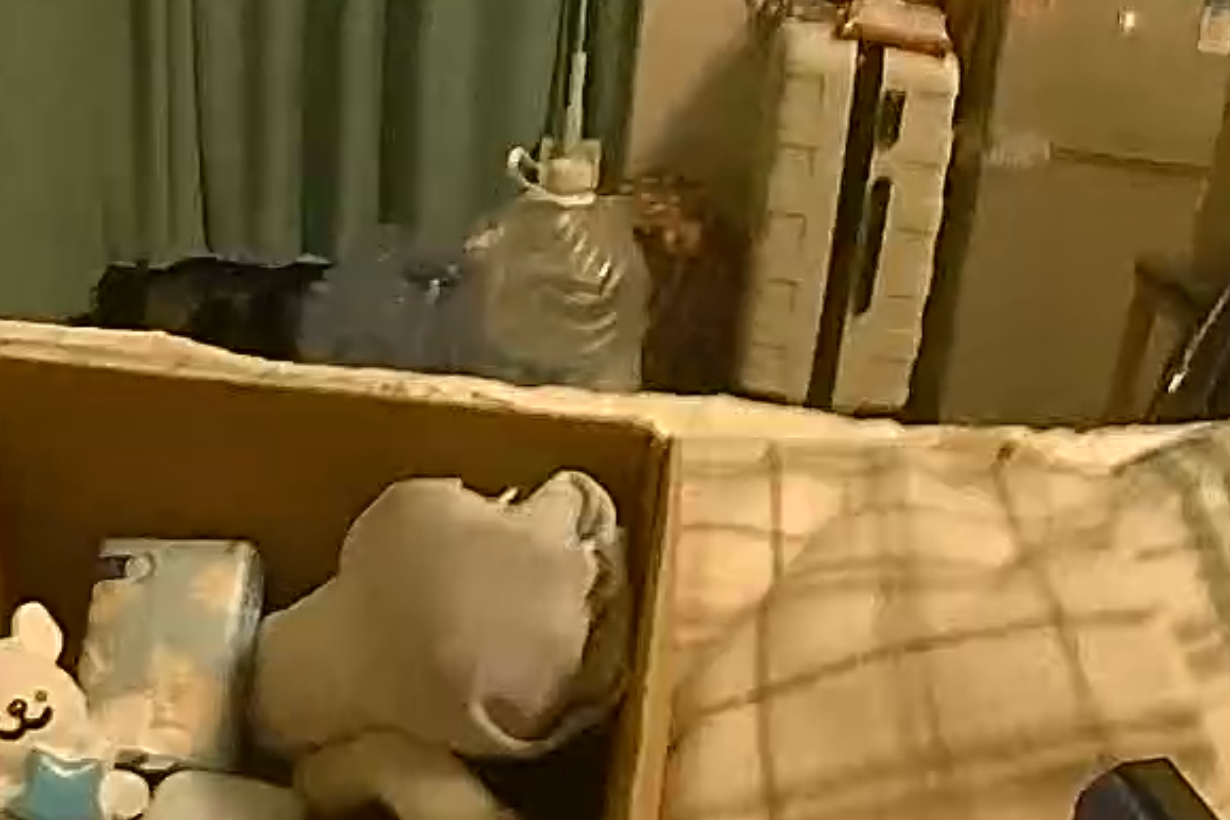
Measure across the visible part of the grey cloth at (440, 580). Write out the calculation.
Physical size ~ 6.9 cm
Edges: (440, 481), (440, 746)
Size in the image = 746 - 481 = 265 px
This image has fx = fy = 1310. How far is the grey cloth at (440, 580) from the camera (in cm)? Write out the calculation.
Distance from the camera = focal length * physical size / size in the image = 1310 * 6.9 / 265 = 34.1 cm
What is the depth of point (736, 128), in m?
2.276
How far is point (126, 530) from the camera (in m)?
0.403
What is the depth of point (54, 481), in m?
0.396
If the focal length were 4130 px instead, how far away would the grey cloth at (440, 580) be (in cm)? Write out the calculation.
Distance from the camera = focal length * physical size / size in the image = 4130 * 6.9 / 265 = 107.5 cm
